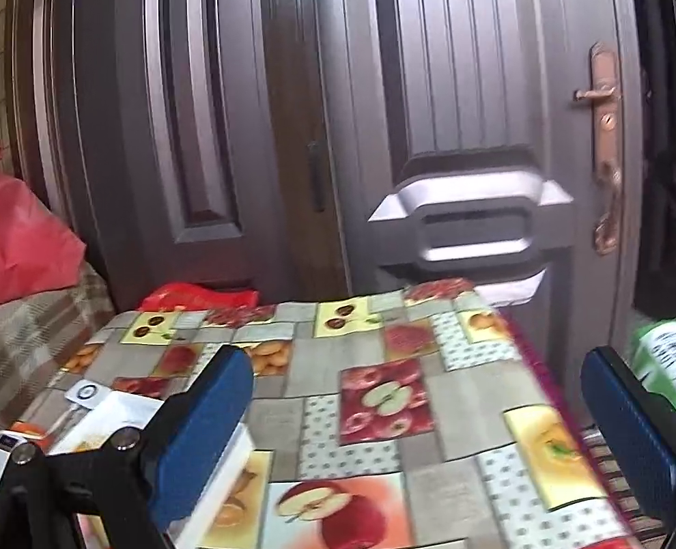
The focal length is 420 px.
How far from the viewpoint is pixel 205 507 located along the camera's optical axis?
1.282 ft

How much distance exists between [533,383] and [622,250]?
0.681 metres

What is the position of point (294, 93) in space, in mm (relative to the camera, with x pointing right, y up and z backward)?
(-99, 364, -804)

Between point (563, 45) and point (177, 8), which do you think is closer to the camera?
point (563, 45)

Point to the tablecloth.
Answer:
(366,368)

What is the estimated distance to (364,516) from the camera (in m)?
0.394

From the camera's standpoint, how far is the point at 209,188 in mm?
1051

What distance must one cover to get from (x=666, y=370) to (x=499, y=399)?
284mm

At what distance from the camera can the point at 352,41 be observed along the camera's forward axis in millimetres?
871

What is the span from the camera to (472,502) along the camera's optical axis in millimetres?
376

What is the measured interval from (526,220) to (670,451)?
101.0 centimetres

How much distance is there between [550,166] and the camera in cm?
91.2

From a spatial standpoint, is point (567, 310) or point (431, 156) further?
point (567, 310)

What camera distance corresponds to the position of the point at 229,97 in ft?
3.103

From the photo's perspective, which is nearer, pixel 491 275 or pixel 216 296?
pixel 491 275

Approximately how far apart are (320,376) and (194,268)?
654mm

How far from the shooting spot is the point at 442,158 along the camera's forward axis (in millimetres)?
944

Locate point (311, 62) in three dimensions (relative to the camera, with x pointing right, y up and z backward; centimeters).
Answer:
(-6.6, 42.2, -77.4)
